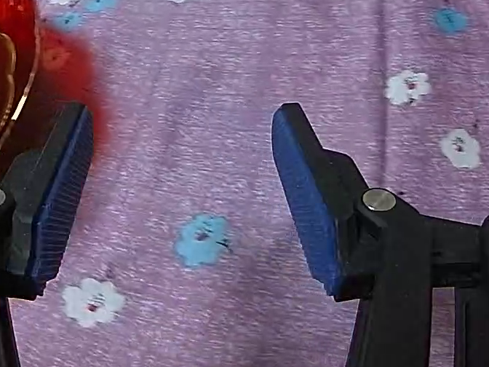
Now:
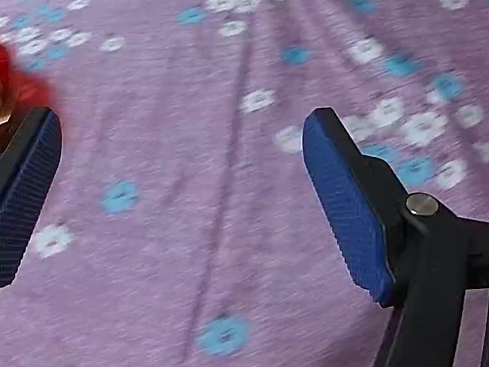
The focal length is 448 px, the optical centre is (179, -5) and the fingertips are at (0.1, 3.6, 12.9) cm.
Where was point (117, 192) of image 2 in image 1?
[199, 230]
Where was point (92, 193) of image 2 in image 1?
[158, 230]
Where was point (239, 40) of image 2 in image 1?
out of view
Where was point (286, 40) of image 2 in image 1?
out of view
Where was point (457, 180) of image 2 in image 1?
out of view
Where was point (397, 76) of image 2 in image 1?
out of view
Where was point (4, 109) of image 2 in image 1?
[17, 87]
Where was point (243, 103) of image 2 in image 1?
[386, 91]
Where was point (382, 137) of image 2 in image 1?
out of view
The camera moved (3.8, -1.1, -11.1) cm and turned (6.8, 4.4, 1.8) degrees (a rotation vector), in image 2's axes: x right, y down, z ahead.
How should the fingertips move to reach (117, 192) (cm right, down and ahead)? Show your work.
In image 1: (199, 230)
Lens distortion: significant, but it mostly cancels in the depth
With the camera's turn undone = (199, 230) rotated by (-6.8, -4.4, -1.8) degrees = (174, 302)
Shift in y = 302 - 192 = 110 px
Pixels from centre = 302 - (-5) = 307 px
Depth = (focal length * move down - pixels from centre * move ahead) / shift = (448 * (-1.1) - 307 * (-11.1)) / 110 = (-492.8 - (-3407.7)) / 110 = 2914.9 / 110 = 26.5 cm
Right of the camera: about -4.0 cm
Down from the camera: about 12.6 cm
From the fingertips = (right, down, depth) - fingertips = (-4.0, 12.6, 26.5) - (0.1, 3.6, 12.9) = (-4.1, 9.0, 13.6) cm
Would the fingertips close on that exact spot? no
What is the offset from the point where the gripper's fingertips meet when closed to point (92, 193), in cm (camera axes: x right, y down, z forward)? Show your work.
In image 1: (158, 230)
Lens distortion: significant, but it mostly cancels in the depth
With the camera's turn undone = (158, 230) rotated by (-6.8, -4.4, -1.8) degrees = (129, 306)
Shift in y = 306 - 193 = 113 px
Pixels from centre = 306 - (-5) = 311 px
Depth = (focal length * move down - pixels from centre * move ahead) / shift = (448 * (-1.1) - 311 * (-11.1)) / 113 = (-492.8 - (-3452.1)) / 113 = 2959.3 / 113 = 26.2 cm
Right of the camera: about -5.6 cm
Down from the camera: about 12.6 cm
From the fingertips = (right, down, depth) - fingertips = (-5.6, 12.6, 26.2) - (0.1, 3.6, 12.9) = (-5.7, 9.0, 13.3) cm
Would the fingertips close on that exact spot? no
